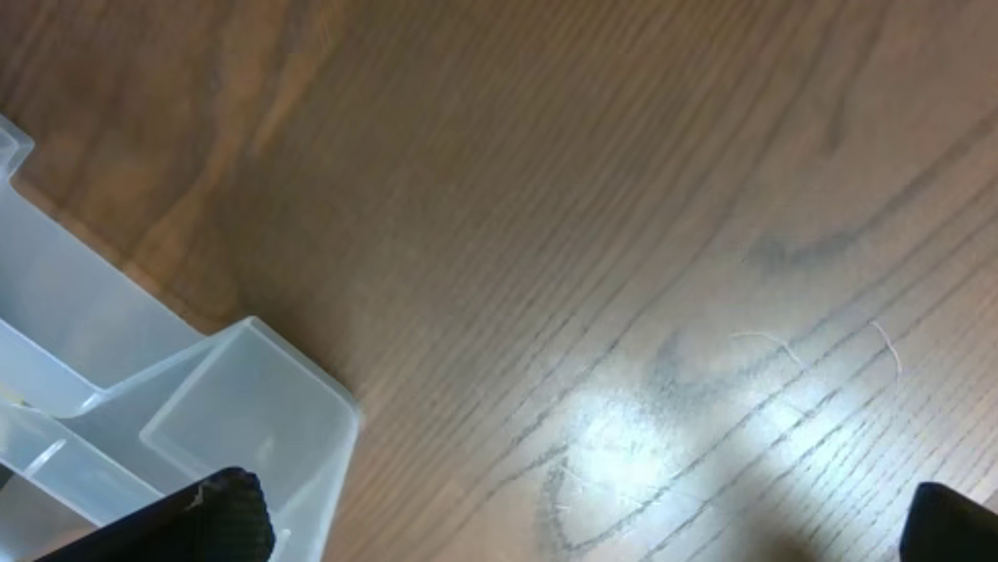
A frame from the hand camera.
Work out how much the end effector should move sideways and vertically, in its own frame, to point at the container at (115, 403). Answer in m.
It's 0.198 metres to the left and 0.091 metres down in the gripper's frame.
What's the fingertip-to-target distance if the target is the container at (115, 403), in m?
The container at (115, 403) is 0.273 metres away.
